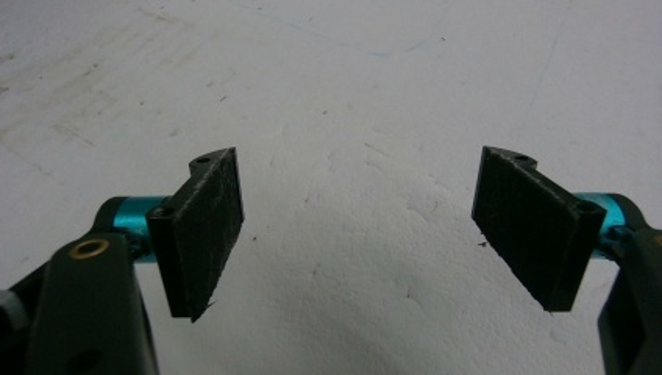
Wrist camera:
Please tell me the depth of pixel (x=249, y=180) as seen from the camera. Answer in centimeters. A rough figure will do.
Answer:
Approximately 16 centimeters
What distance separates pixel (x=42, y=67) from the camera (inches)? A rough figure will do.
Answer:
Approximately 8 inches
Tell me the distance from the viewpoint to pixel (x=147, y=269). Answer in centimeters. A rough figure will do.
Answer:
Approximately 13 centimeters
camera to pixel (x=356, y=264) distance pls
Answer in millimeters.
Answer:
Approximately 138 millimeters
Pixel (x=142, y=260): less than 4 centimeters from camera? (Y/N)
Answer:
N
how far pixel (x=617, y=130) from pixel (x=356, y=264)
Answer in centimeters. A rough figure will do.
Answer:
Approximately 16 centimeters
